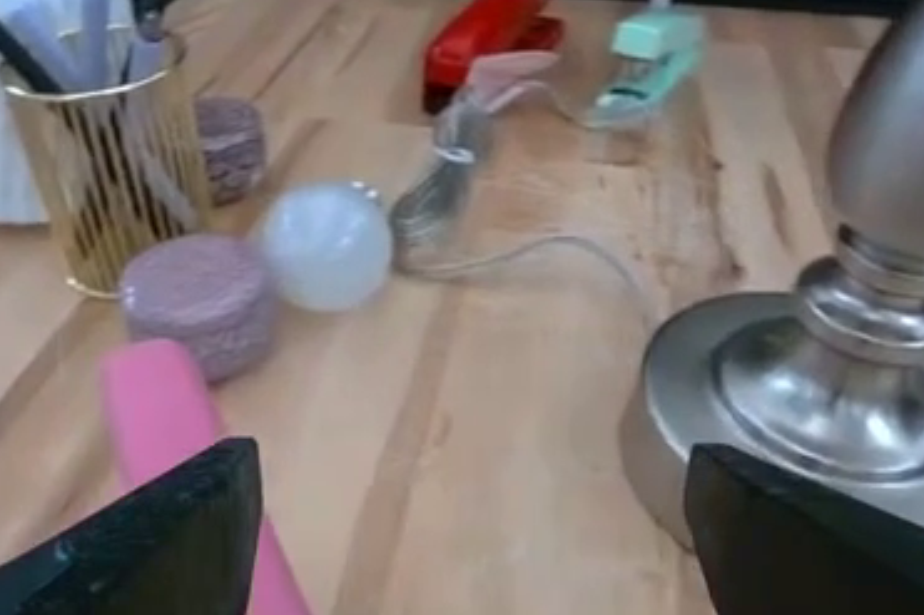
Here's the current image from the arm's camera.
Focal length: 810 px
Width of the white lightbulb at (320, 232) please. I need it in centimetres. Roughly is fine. About 6 centimetres across.
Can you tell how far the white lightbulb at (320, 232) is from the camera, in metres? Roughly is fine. About 0.35 metres.
